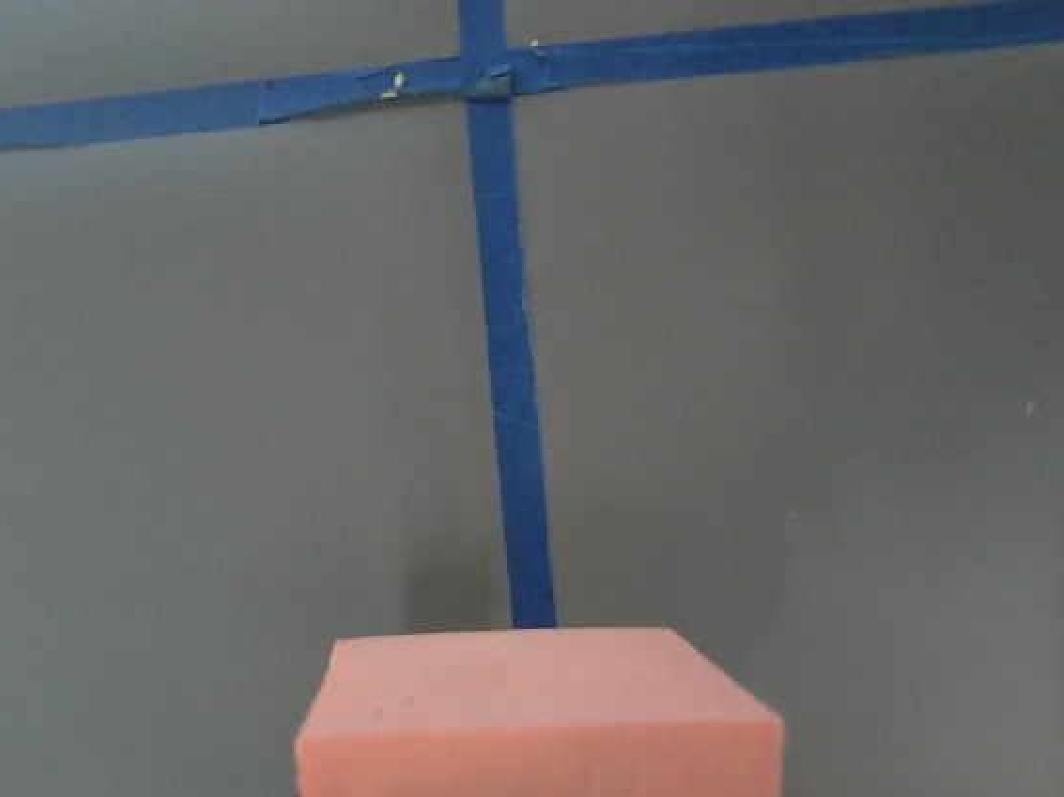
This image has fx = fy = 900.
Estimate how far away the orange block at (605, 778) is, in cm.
11.4
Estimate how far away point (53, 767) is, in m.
0.20
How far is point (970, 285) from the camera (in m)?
0.19
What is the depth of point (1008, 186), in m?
0.19
